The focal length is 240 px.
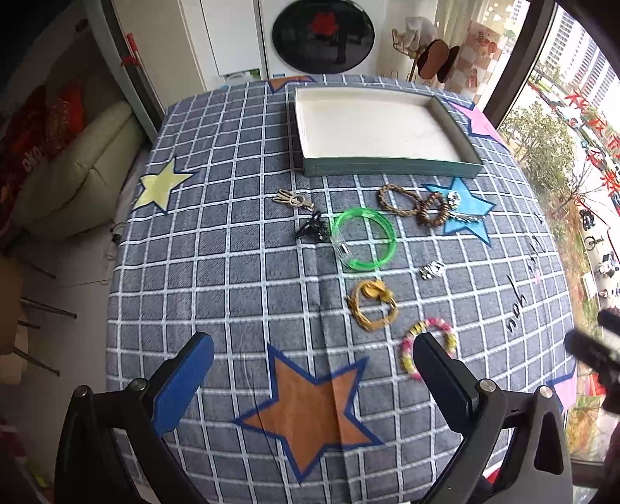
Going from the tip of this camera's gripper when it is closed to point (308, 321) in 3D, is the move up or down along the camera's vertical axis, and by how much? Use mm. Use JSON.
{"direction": "down", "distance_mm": 27}

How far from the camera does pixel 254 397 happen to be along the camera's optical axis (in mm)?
232

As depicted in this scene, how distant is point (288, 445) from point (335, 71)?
4.844 ft

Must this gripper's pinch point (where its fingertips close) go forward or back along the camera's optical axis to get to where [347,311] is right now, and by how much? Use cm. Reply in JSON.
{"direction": "forward", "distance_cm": 12.7}

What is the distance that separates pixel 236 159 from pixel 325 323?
28.1 cm

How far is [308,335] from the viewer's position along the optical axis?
0.828 feet

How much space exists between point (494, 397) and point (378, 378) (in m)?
0.19

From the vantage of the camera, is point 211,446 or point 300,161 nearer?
point 211,446

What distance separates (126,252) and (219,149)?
231 millimetres

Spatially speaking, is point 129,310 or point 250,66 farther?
point 250,66

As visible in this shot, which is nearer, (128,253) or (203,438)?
(203,438)

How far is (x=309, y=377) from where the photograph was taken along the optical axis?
238mm

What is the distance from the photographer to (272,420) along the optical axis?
0.731 ft

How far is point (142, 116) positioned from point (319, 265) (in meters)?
1.18

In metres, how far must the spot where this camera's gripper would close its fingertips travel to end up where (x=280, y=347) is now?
0.14

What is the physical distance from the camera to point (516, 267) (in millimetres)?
258

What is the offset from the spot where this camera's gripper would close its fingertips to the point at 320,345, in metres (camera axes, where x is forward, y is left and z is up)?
(0.117, -0.008, -0.052)

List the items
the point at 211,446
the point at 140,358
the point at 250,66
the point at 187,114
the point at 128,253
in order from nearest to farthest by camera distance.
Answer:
1. the point at 211,446
2. the point at 140,358
3. the point at 128,253
4. the point at 187,114
5. the point at 250,66

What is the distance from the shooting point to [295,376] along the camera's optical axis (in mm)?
238

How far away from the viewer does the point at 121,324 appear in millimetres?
261

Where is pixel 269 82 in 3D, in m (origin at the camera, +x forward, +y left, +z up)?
(0.415, 0.096, 0.407)

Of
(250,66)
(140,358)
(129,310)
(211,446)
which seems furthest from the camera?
(250,66)

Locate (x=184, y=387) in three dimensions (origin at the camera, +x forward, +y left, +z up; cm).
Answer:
(8.1, 5.4, -5.2)

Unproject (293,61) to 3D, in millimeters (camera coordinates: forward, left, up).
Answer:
(903, 101, 1057)

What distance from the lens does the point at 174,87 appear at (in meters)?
0.69

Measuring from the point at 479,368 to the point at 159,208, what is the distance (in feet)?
1.68

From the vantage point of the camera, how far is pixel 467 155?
0.32m
